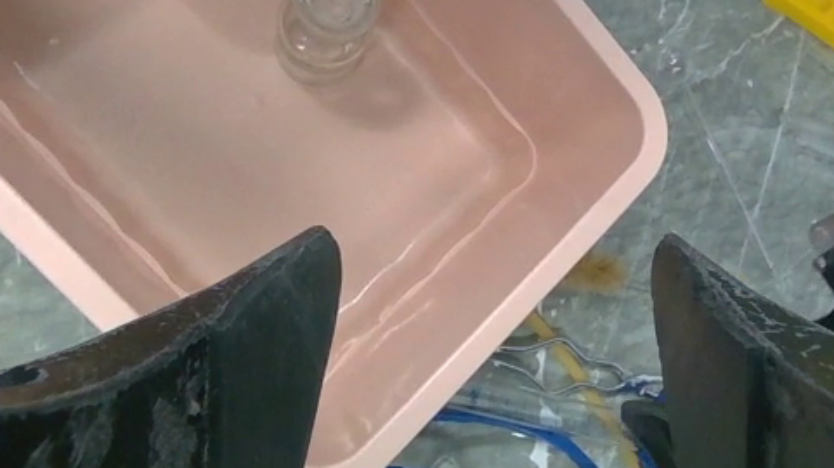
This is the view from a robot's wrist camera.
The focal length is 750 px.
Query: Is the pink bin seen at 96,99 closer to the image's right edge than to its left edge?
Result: No
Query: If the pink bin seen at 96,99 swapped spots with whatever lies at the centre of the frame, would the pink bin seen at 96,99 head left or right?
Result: Right
